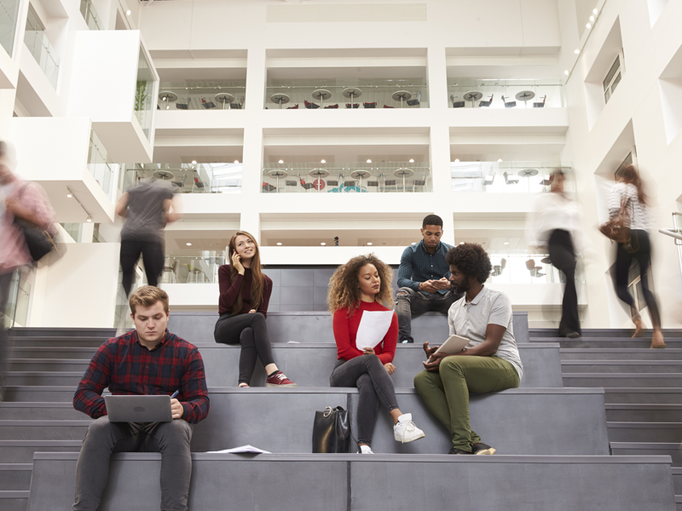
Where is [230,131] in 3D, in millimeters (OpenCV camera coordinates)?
(-2833, -3182, 16169)

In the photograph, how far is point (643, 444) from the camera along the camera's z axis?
131 inches

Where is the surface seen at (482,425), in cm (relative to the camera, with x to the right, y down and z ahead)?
(74, 89, 329)

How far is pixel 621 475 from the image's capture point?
8.75 feet

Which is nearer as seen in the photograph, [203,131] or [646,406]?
[646,406]

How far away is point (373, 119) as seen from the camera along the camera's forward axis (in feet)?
52.3

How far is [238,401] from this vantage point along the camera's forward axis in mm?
3303

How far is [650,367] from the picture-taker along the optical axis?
14.1ft

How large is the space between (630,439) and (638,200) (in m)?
2.30

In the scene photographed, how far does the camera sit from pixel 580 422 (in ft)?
10.7

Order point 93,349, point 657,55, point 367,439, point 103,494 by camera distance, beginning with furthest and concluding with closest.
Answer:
point 657,55, point 93,349, point 367,439, point 103,494

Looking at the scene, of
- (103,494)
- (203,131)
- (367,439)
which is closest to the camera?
(103,494)

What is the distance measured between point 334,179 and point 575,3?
694cm

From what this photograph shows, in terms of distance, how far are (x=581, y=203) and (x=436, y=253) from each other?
975cm

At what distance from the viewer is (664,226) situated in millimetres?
9220

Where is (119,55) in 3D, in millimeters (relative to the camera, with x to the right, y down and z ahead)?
(-3937, -3557, 11200)

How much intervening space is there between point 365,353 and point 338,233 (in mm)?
12810

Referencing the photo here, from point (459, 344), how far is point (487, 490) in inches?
31.6

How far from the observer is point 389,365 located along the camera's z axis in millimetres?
3627

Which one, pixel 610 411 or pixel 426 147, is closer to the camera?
pixel 610 411

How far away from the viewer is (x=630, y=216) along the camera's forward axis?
16.5 feet

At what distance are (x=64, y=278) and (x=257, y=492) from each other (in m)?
8.81
